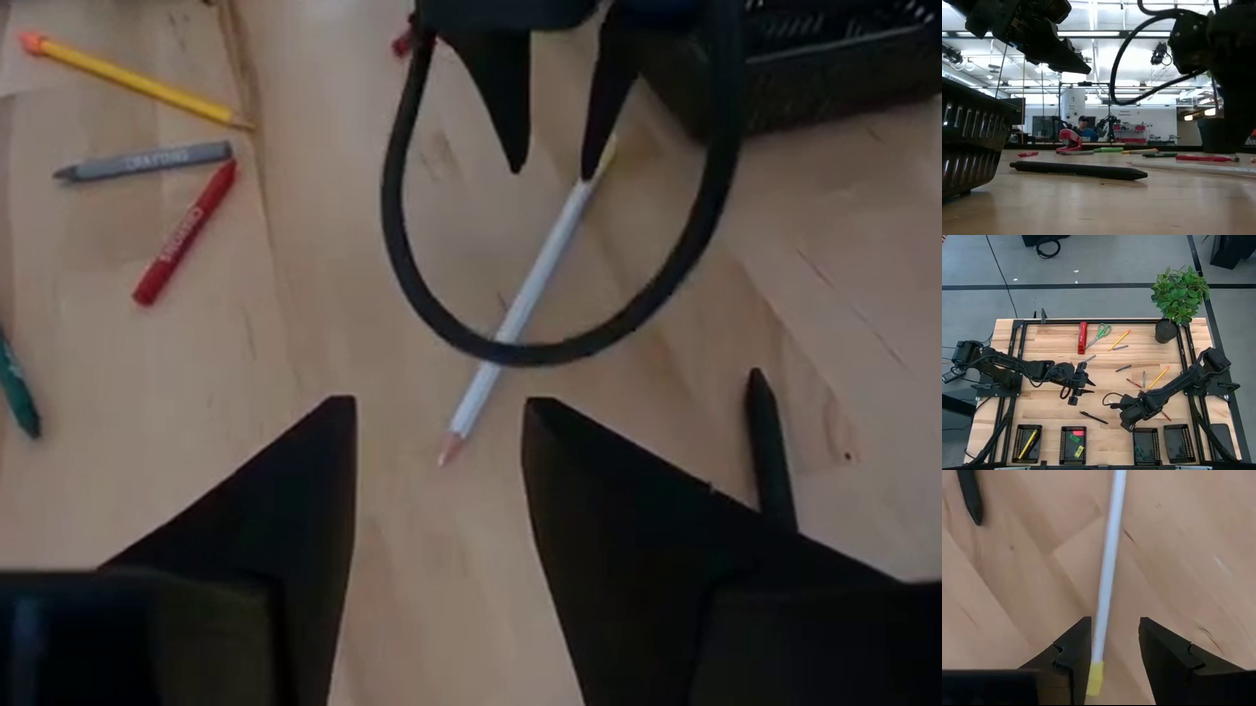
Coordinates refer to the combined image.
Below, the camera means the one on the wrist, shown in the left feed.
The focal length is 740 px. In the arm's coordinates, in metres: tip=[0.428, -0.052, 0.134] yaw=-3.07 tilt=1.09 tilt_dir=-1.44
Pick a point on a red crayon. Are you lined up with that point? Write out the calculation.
Red crayon: pixel (182, 235)
Going straight down, the gripper lands at: (477, 695)
Offset right in the image ≈ -0.114 m
Offset up in the image ≈ 0.184 m
Image right, in the arm's axes = (cos(yaw), sin(yaw)) = (cos(-3.07), sin(-3.07)) = (-0.997, -0.072)
Image up, in the arm's axes = (-sin(yaw), cos(yaw)) = (0.072, -0.997)
Move = offset right × image right + offset up × image up = -0.114 × (-0.997, -0.072) + 0.184 × (0.072, -0.997) = (0.127, -0.175) m
Target = tip + move = (0.428, -0.052) + (0.127, -0.175) = (0.555, -0.227) m
Length of the move = √(0.127² + (-0.175)²) = 0.216 m
Lined up (within 0.02 m)? 0.216 ≥ 0.02, so no
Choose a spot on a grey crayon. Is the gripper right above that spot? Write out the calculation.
Grey crayon: pixel (143, 159)
Going straight down, the gripper lands at: (477, 695)
Offset right in the image ≈ -0.143 m
Offset up in the image ≈ 0.238 m
Image right, in the arm's axes = (cos(yaw), sin(yaw)) = (cos(-3.07), sin(-3.07)) = (-0.997, -0.072)
Image up, in the arm's axes = (-sin(yaw), cos(yaw)) = (0.072, -0.997)
Move = offset right × image right + offset up × image up = -0.143 × (-0.997, -0.072) + 0.238 × (0.072, -0.997) = (0.160, -0.227) m
Target = tip + move = (0.428, -0.052) + (0.160, -0.227) = (0.588, -0.279) m
Length of the move = √(0.160² + (-0.227)²) = 0.278 m
Lined up (within 0.02 m)? 0.278 ≥ 0.02, so no
